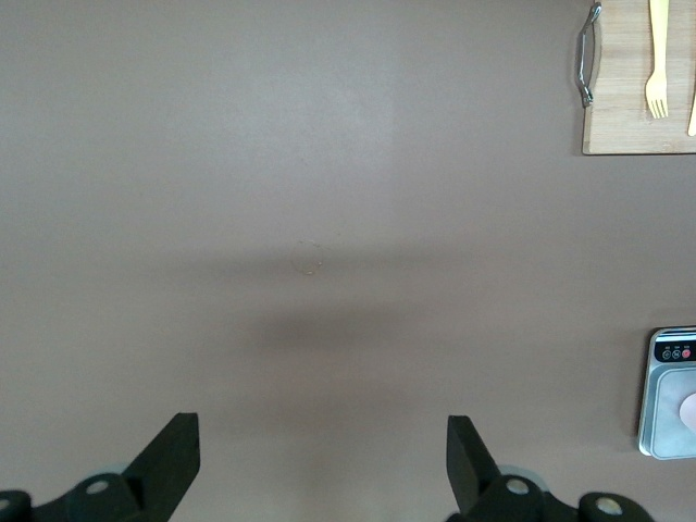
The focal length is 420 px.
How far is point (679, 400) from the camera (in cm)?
60.1
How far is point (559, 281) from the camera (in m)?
0.585
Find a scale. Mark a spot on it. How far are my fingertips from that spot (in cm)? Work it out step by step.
Where the fingertips would meet: at (324, 425), depth ≈ 16.4 cm
Scale: at (666, 418), depth ≈ 60.5 cm
Ahead = object depth - fingertip depth = 60.5 - 16.4 = 44.1 cm
Right of the fingertips ≈ 46.6 cm
Down from the fingertips ≈ 15.9 cm
Distance = √(ahead² + right² + down²) = √(44.1² + 46.6² + 15.9²) = 66.1 cm
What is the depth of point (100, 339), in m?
0.558
